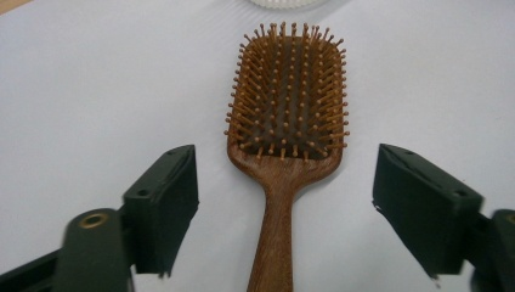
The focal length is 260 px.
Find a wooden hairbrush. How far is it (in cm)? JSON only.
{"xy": [284, 133], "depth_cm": 17.7}
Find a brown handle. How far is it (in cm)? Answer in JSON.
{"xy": [272, 275], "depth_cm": 14.8}
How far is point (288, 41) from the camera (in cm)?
21.9
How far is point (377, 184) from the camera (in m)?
0.10
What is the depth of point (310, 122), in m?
0.18
